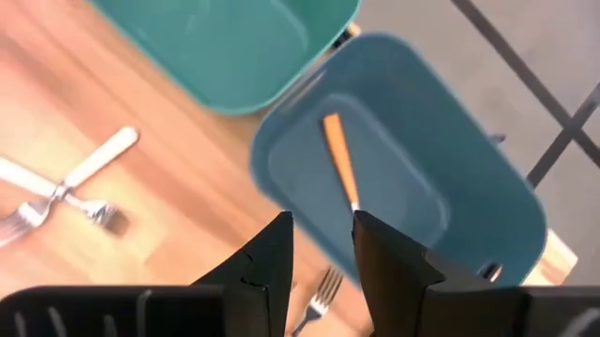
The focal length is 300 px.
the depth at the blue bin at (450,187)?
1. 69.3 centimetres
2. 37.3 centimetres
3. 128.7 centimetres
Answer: 2. 37.3 centimetres
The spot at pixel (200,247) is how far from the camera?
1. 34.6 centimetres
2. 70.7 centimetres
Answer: 1. 34.6 centimetres
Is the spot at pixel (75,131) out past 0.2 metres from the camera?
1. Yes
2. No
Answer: 1. Yes
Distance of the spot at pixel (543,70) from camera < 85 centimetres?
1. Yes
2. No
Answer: 2. No
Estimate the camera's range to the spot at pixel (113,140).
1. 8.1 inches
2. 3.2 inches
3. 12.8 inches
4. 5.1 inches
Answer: 3. 12.8 inches
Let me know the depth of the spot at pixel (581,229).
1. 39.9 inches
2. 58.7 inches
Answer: 2. 58.7 inches
